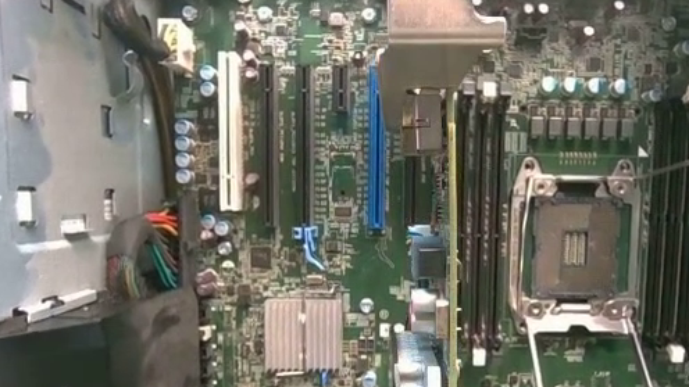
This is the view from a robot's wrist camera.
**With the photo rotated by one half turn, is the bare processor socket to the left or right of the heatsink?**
Left.

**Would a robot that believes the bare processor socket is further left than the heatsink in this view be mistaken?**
Yes.

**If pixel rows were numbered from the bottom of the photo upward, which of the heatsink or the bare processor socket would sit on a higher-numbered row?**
The bare processor socket.

